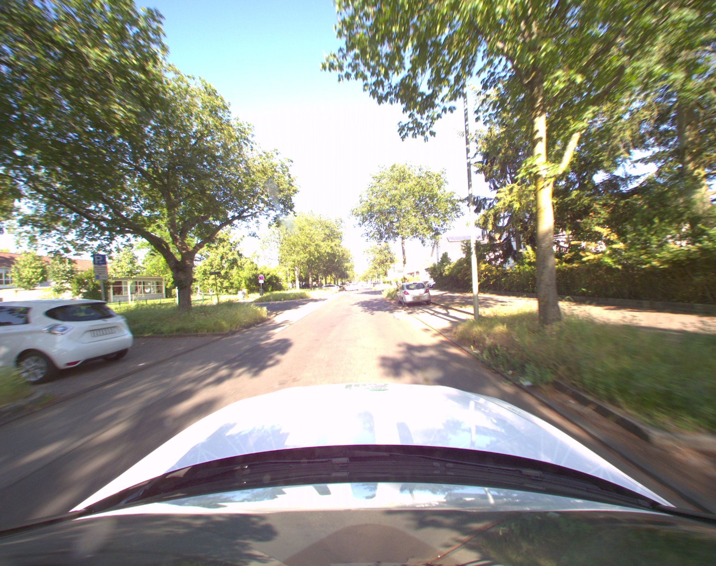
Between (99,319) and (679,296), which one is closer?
(99,319)

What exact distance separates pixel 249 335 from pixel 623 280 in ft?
43.6

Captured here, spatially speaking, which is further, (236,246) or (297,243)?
(236,246)

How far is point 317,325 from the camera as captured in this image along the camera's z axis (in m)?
9.94

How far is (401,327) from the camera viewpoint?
9.23 meters

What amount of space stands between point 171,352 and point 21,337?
260cm

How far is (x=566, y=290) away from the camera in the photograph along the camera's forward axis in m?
12.5

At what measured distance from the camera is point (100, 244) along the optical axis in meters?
13.5

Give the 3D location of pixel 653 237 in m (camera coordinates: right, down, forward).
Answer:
(9.81, -1.45, 9.04)

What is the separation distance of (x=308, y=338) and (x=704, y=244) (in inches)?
428

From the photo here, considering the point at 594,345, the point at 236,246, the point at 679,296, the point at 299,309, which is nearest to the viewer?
the point at 594,345

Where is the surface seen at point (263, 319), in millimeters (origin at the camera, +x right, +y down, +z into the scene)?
(-4735, 1792, 12761)

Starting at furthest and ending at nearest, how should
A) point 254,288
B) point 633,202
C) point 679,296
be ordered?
1. point 254,288
2. point 633,202
3. point 679,296

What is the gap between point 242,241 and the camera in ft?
113

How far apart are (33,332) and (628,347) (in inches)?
392

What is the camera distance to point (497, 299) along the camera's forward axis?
1471 centimetres

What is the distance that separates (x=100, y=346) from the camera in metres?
5.55

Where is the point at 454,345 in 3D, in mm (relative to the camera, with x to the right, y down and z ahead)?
(2201, 1519, 6464)

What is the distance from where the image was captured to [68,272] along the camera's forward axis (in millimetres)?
29736

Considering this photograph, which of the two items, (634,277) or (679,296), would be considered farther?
(634,277)

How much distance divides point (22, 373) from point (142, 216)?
42.3 ft

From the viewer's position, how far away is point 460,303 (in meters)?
13.8

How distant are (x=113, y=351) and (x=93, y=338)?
53 centimetres
